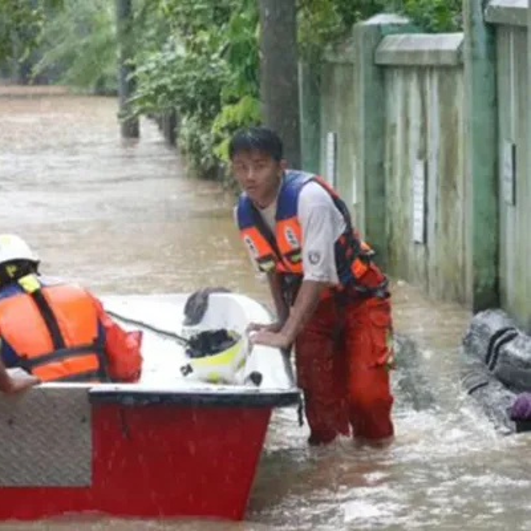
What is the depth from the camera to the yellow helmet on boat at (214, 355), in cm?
1305.9
